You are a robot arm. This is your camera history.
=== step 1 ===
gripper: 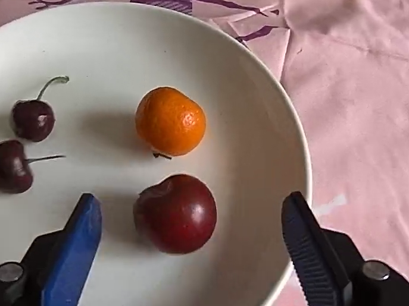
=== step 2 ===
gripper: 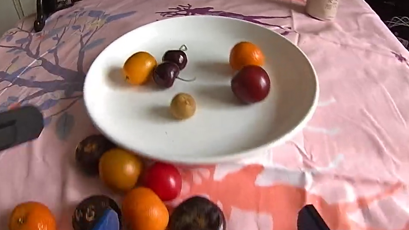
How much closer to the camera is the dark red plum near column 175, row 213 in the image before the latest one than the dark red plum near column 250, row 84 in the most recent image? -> 3.5 inches.
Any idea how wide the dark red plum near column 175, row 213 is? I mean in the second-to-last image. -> Around 1.5 inches.
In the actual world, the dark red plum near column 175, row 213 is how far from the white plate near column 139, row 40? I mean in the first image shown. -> Around 5.6 inches.
